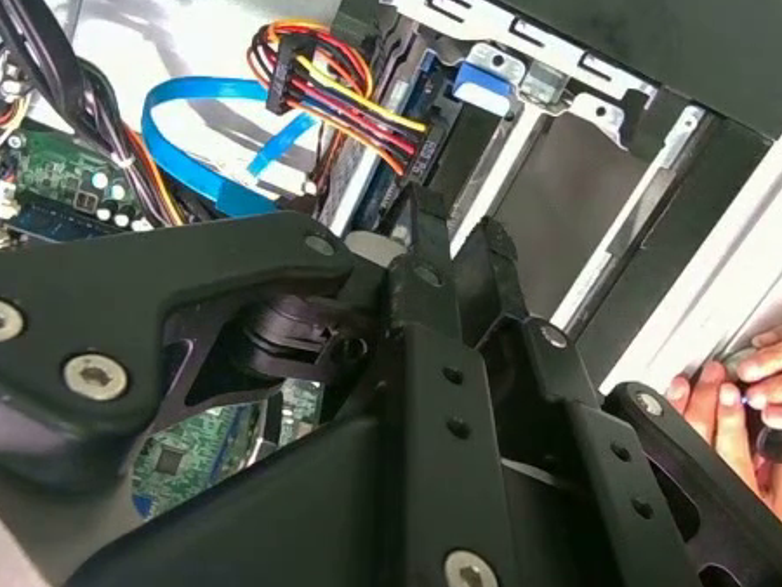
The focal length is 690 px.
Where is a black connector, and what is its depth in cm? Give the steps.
Position in the image: (296, 47)
Edge pixels: (281, 113), (300, 35)
Span in the image = sqrt((300 - 281)^2 + (113 - 35)^2) = 80 px
Real span: about 2.4 cm
Distance from the camera = focal length * real span / span in the image = 690 * 2.4 / 80 = 20.7 cm
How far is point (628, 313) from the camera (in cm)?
22.4
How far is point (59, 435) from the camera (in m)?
0.06
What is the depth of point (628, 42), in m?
0.18
